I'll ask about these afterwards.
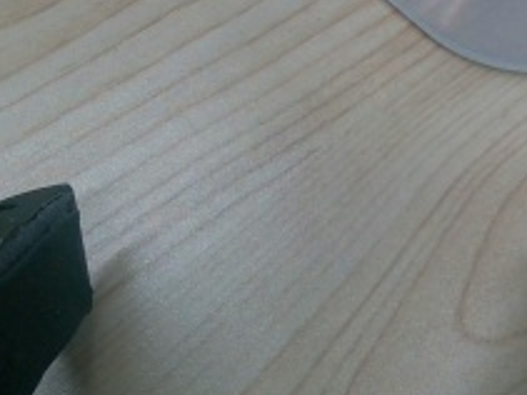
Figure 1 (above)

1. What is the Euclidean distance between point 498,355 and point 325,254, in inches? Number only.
1.4
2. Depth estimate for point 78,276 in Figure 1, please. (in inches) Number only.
3.4
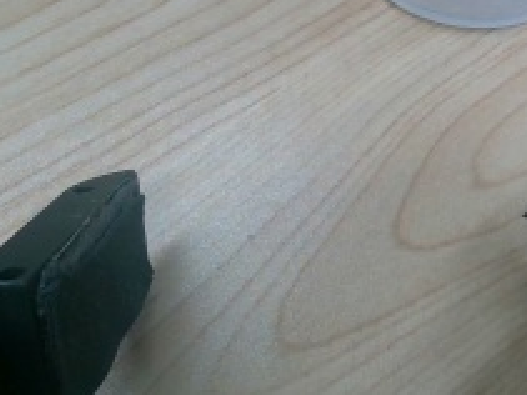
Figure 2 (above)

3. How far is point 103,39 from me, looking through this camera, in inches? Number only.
5.3
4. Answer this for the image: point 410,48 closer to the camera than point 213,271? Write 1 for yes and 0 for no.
0
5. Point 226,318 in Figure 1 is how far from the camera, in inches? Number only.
3.8
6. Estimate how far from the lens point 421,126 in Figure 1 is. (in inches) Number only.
4.3
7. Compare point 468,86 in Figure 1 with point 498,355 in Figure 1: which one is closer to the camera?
point 498,355 in Figure 1
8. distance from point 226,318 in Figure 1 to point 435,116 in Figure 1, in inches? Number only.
2.3
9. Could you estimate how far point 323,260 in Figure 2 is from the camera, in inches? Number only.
4.2
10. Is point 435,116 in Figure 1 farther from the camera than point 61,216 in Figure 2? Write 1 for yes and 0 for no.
1
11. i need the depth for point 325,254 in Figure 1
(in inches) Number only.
4.0
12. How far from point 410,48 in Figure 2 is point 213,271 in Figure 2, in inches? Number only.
2.8
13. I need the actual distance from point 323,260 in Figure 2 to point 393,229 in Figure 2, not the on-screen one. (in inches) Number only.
0.6
